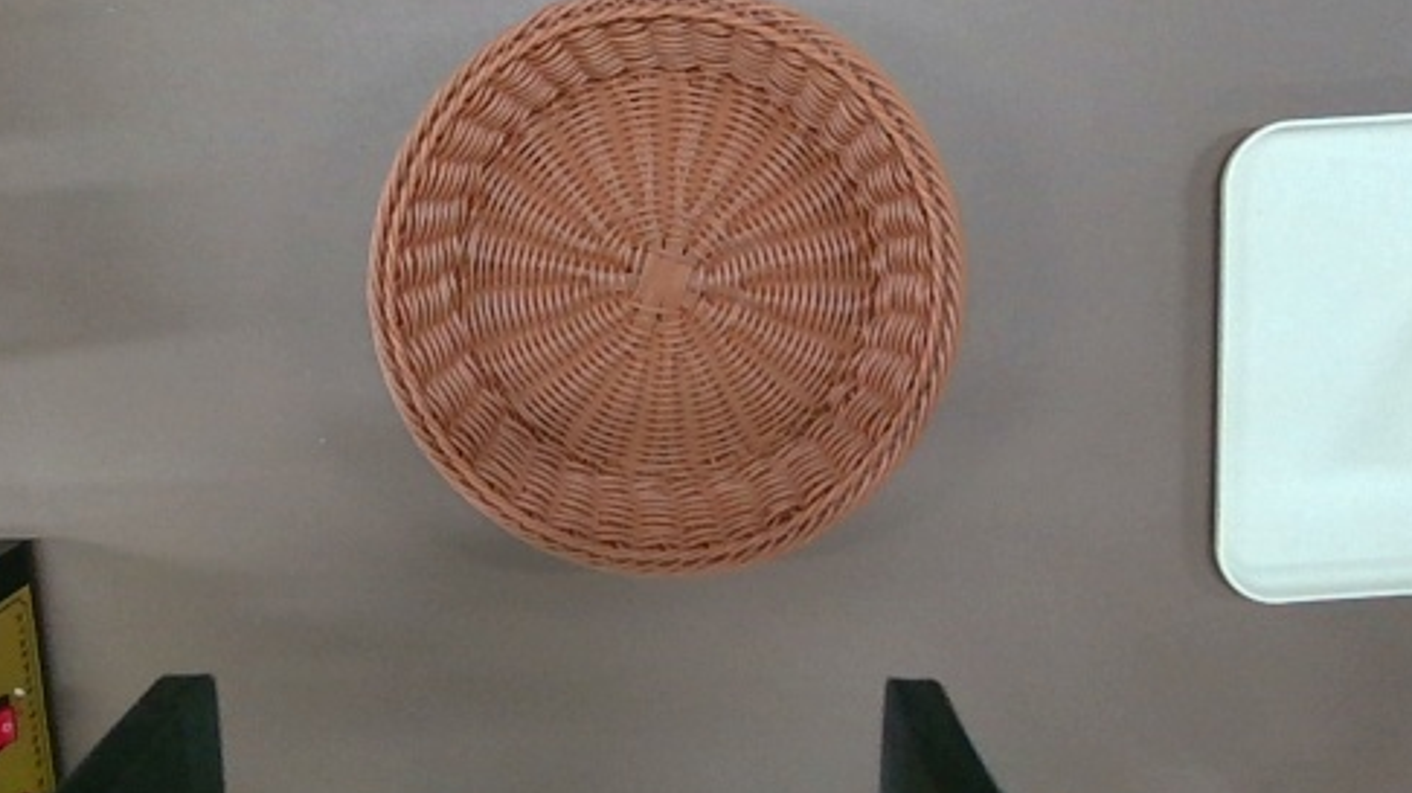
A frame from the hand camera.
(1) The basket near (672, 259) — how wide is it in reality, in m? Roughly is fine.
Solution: I'd say 0.29 m.
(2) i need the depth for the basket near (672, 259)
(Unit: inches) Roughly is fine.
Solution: About 23 in.
